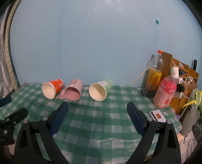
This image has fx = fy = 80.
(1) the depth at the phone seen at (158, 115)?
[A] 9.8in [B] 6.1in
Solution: A
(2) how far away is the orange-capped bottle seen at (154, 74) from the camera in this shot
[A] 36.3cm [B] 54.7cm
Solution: A
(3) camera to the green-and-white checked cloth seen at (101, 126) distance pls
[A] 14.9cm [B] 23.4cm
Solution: B
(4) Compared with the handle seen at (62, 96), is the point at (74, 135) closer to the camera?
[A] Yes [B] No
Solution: A
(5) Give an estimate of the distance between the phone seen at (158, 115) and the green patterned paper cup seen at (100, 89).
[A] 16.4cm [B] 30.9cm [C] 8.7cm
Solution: B
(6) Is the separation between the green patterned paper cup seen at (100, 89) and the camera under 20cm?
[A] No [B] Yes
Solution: A
